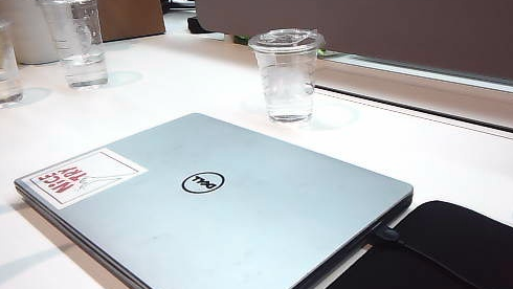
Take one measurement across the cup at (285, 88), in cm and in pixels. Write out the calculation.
Physical size ≈ 11.8 cm
Endpoints: (285, 28), (285, 121)
Apparent size = 121 − 28 = 93 px
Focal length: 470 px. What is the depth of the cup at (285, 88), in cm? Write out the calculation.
Depth = focal length × physical size ÷ apparent size = 470 × 11.8 ÷ 93 = 59.6 cm
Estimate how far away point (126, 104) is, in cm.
73.3
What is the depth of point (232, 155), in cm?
50.2
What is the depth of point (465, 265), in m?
0.348
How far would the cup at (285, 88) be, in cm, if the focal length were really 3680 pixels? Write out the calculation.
Depth = focal length × physical size ÷ apparent size = 3680 × 11.8 ÷ 93 = 466.9 cm
